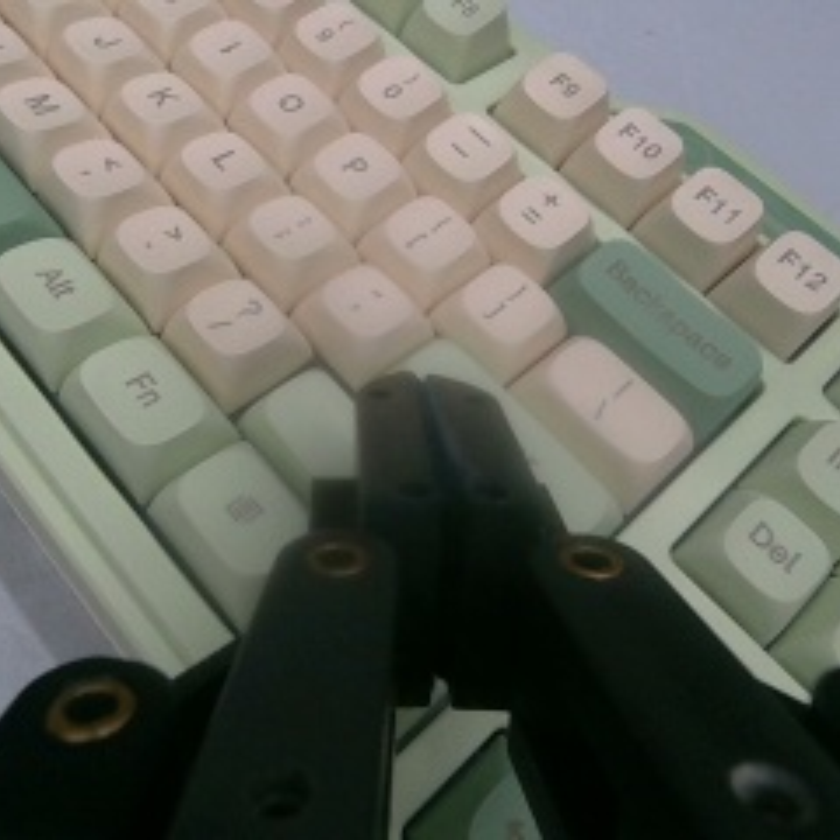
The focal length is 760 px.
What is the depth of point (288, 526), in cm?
10.2
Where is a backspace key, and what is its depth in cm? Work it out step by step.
Location: (670, 334)
Edge pixels: (579, 264), (741, 408)
Size in the image = sqrt((741 - 579)^2 + (408 - 264)^2) = 217 px
Physical size: about 3.6 cm
Depth = focal length * physical size / size in the image = 760 * 3.6 / 217 = 12.6 cm
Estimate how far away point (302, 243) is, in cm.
12.7
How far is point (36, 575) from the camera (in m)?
0.122
